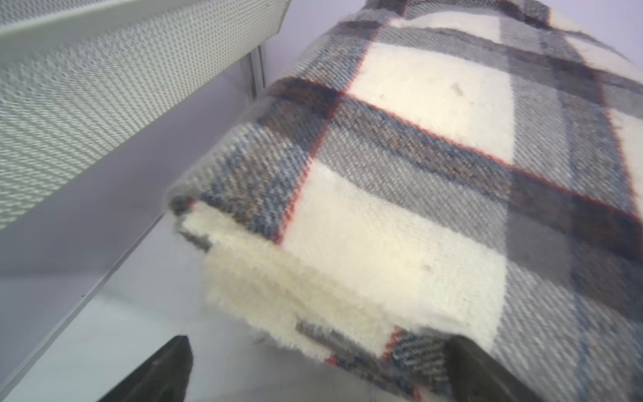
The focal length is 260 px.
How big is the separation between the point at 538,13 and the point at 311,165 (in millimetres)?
274

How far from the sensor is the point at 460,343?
0.087 metres

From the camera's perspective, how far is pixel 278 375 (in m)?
0.180

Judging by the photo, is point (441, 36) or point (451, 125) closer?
point (451, 125)

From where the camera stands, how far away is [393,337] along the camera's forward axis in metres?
0.089

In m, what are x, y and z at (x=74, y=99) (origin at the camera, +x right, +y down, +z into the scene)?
(-0.093, -0.036, 0.100)

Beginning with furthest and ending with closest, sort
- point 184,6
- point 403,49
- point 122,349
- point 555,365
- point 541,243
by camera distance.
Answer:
point 122,349
point 403,49
point 184,6
point 541,243
point 555,365

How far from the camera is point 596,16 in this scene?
0.315 m

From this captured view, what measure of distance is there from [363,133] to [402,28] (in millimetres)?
99

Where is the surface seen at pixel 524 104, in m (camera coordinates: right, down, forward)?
(0.109, -0.048, 0.138)

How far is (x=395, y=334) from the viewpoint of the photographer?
0.089 m

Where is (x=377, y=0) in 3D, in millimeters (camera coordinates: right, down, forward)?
(55, -182, 254)

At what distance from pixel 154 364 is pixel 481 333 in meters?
0.100

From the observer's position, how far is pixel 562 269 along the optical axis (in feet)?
0.321

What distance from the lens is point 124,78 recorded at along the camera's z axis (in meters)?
0.115

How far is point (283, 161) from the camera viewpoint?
10.8 centimetres

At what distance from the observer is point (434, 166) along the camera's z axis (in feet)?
0.376

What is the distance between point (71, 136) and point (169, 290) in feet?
0.512

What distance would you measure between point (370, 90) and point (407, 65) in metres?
0.032

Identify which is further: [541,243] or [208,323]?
[208,323]

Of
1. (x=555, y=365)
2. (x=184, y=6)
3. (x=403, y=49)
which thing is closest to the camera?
(x=555, y=365)

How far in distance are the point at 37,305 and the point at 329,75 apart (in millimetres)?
273

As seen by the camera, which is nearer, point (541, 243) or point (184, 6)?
point (541, 243)
